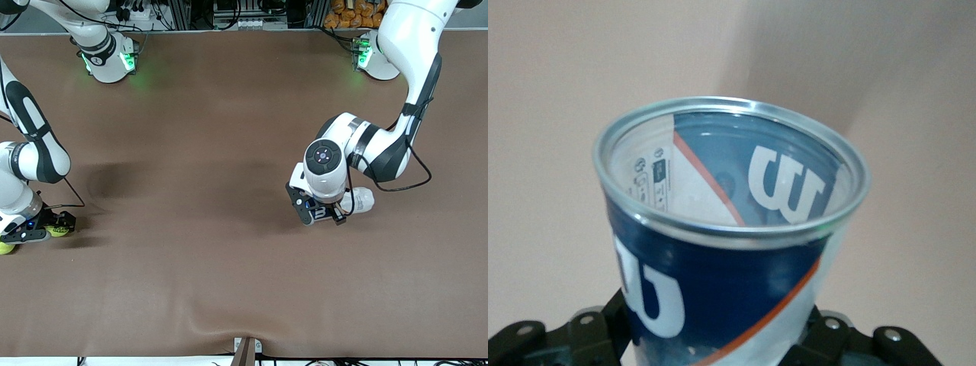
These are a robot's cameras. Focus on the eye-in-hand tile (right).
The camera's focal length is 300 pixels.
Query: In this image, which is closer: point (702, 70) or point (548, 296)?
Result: Point (702, 70), I think.
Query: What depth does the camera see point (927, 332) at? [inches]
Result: Somewhere near 12.0 inches.
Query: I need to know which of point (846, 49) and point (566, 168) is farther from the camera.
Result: The more distant is point (566, 168).
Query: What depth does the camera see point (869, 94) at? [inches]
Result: It's 9.0 inches away.
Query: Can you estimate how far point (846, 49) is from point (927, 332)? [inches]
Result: That's roughly 11.5 inches.
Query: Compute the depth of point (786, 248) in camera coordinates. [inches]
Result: It's about 3.4 inches away.
